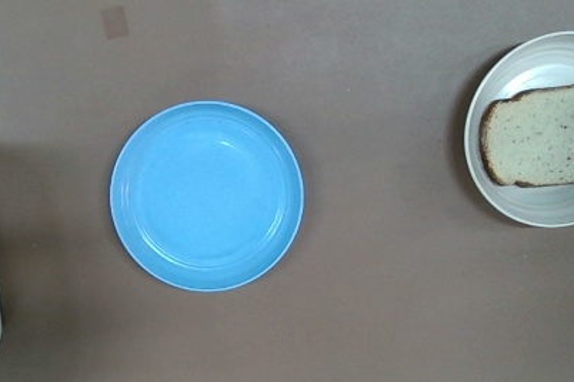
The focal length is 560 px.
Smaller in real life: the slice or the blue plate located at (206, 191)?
slice

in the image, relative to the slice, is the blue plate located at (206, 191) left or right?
left

